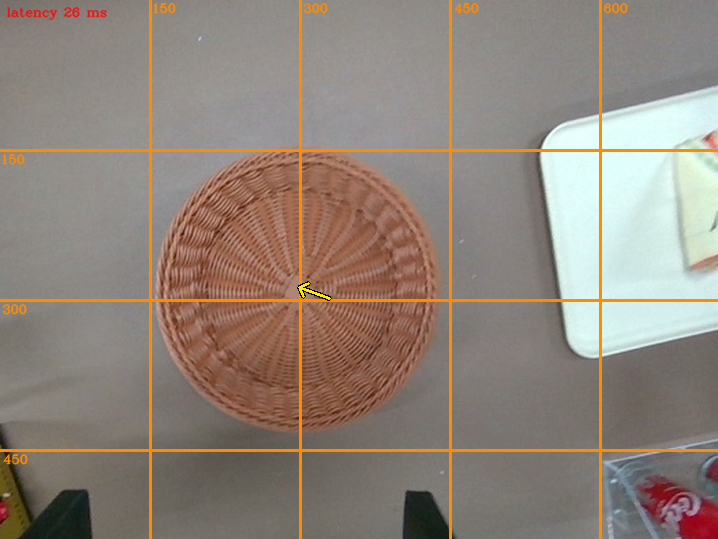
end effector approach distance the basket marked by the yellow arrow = 44.0 cm
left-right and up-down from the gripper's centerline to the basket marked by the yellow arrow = Right by 2.3 cm and up by 2.5 cm
